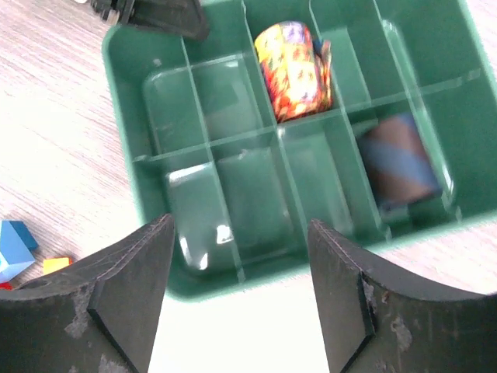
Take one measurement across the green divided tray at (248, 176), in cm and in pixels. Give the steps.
True size ≈ 28.0 cm
Edges: (128, 170), (491, 72)
Size in the image = √((491 − 128)² + (170 − 72)²) = 376 px
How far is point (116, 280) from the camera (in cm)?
8.5
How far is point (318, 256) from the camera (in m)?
0.128
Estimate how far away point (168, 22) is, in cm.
27.0
